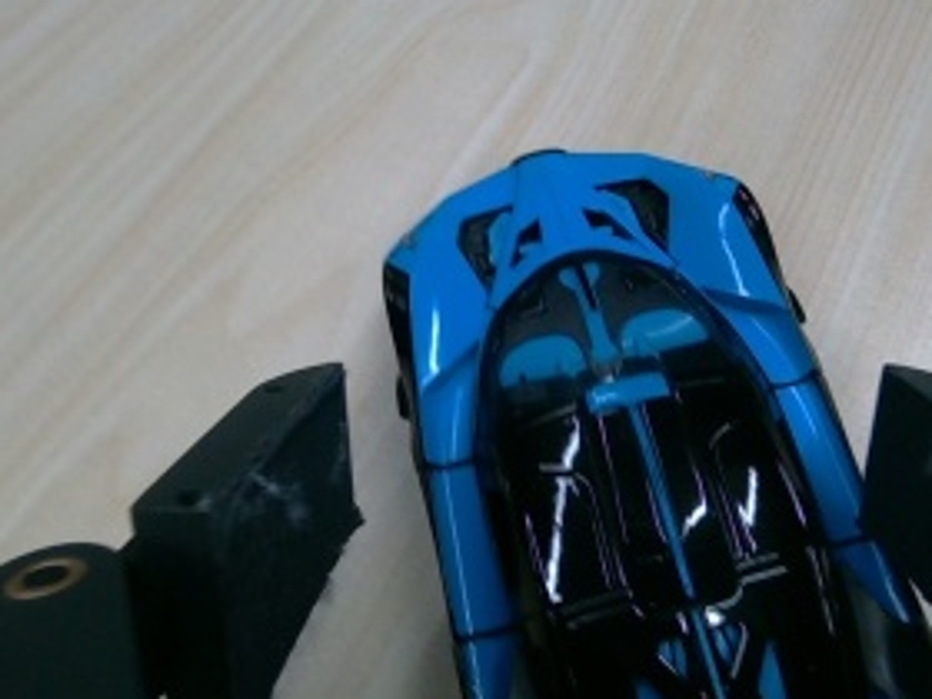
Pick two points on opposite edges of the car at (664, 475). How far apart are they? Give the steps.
True size: about 5.4 cm
Edges: (432, 525), (842, 437)
Apparent size = sqrt((842 - 432)^2 + (525 - 437)^2) = 419 px
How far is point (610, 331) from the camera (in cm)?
9.2
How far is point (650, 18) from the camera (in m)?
0.178
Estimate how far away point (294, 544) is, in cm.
7.6
